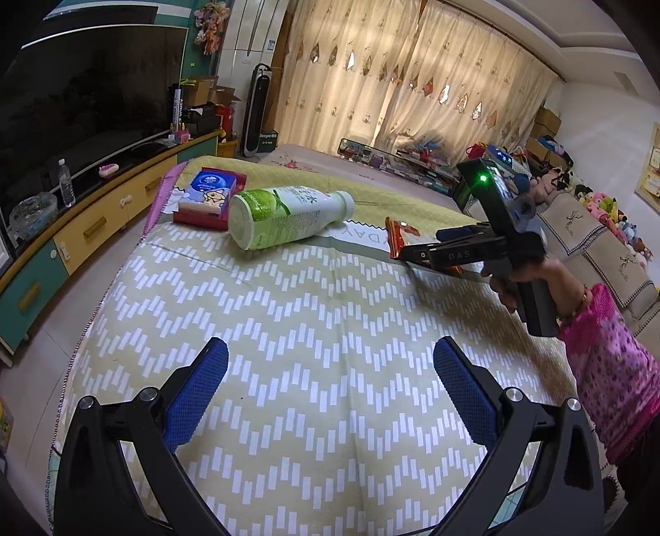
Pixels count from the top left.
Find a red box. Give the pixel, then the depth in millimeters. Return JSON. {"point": [210, 197], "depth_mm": 255}
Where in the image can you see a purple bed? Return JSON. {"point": null}
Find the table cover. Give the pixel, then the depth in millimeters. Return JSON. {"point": [289, 330], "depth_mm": 197}
